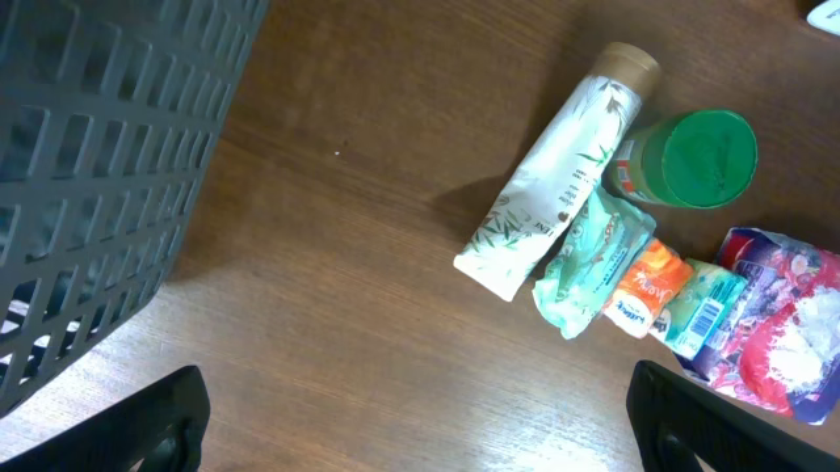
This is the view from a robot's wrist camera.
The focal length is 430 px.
Question: If the blue-green packet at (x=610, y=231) is the reference, is the grey basket at (x=121, y=67) farther from the camera or closer?
Answer: Closer.

Question: Keeping the blue-green packet where it is, which way must the grey basket at (x=121, y=67) be moved to reach it, right or left?
Answer: Right.

Question: Relative to the lid at (x=710, y=156), where is the grey basket at (x=121, y=67) along the camera's left/right, up/down and forward/back axes? A rough figure will do.
Answer: 31 cm left; 2 cm up; 11 cm back.

Question: For the blue-green packet to reach the grey basket at (x=121, y=67), which vertical direction in the image does it need to move?
Answer: Up.

Question: Would you say the lid is narrower than 4 cm? Answer yes or no.
Answer: No.

